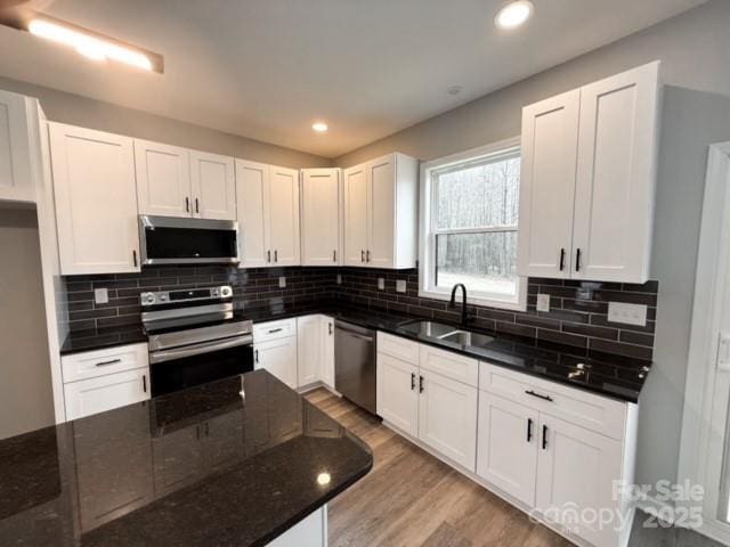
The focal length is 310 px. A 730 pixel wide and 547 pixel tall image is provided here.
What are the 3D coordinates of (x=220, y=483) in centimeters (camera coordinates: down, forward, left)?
(57, 83, 39)

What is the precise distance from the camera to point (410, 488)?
2.02m

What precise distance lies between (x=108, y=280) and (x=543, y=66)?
3.65 meters

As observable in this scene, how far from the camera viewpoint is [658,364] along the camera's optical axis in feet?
5.67

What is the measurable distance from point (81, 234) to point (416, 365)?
2.63 m

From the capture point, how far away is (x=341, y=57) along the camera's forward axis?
6.37 feet

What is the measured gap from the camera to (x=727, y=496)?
162 cm

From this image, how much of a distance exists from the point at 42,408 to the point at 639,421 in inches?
156

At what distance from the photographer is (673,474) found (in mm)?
1713

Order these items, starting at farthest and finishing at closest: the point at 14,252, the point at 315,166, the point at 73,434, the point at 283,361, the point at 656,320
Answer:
the point at 315,166, the point at 283,361, the point at 14,252, the point at 656,320, the point at 73,434

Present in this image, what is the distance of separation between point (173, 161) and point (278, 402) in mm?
2313

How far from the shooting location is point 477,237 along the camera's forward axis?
8.65 feet

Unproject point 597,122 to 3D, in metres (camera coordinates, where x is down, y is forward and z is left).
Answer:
(-0.79, 1.62, -1.22)

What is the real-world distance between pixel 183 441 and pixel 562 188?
7.05ft

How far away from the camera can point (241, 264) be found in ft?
9.82

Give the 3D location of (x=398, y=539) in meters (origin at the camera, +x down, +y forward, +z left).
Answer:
(1.44, 1.67, -0.18)

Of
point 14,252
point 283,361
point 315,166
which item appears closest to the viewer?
point 14,252

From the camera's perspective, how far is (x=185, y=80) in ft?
7.16

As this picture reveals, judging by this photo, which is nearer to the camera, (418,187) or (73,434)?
(73,434)

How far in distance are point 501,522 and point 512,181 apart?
2.25 metres

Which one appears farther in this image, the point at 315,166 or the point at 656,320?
the point at 315,166

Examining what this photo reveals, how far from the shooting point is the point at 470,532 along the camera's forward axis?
170 cm

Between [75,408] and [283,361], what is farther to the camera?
[283,361]
